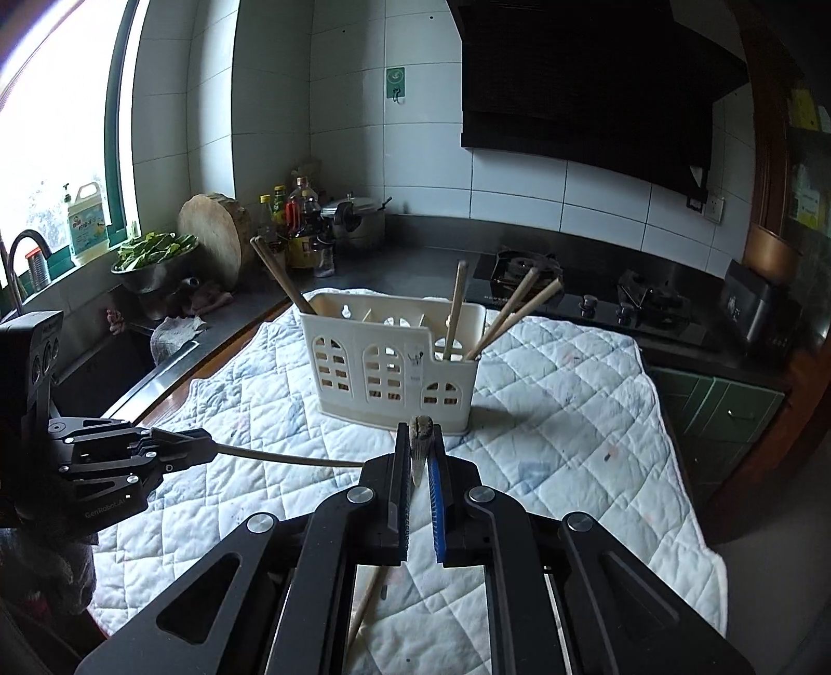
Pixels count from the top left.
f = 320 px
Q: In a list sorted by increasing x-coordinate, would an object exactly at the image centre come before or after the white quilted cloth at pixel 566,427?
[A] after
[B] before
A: [B] before
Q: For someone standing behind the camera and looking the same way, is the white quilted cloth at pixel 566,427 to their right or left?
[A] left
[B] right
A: [B] right
